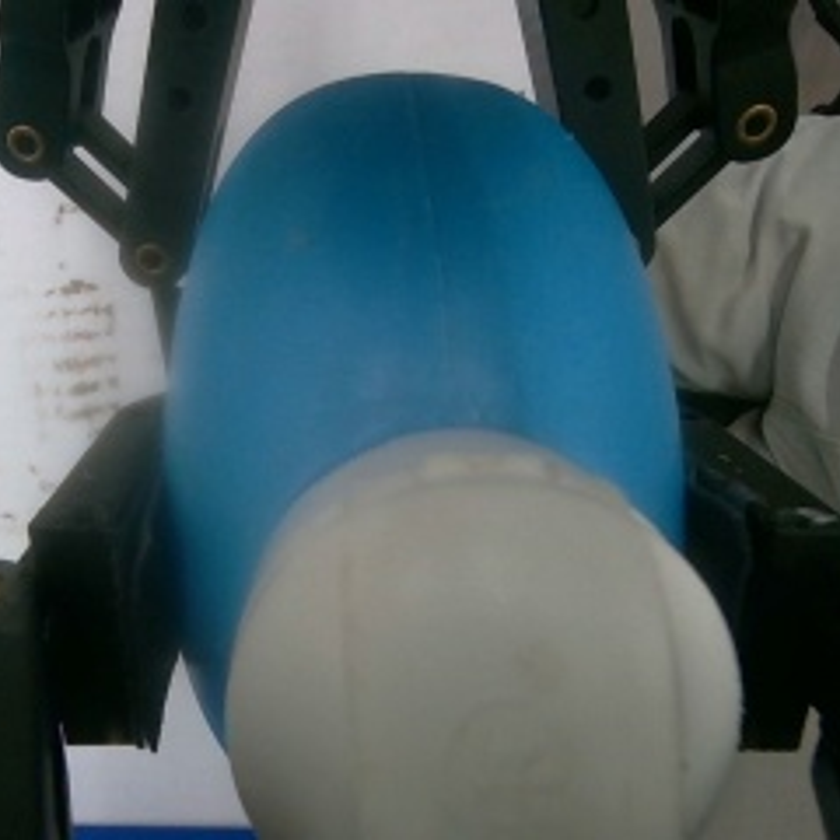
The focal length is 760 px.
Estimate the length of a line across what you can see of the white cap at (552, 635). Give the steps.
True size ≈ 3.5 cm
Edges: (239, 635), (726, 635)
Apparent size = 726 - 239 = 487 px
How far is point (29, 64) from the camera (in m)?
0.10
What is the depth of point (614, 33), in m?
0.09
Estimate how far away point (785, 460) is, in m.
0.48
